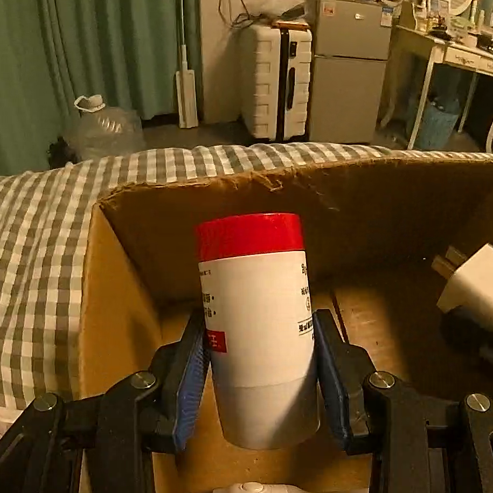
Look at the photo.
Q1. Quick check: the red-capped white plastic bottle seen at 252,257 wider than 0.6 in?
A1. Yes.

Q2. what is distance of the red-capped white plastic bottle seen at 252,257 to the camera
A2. 3.7 in.

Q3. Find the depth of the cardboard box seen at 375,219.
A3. 6.9 in.

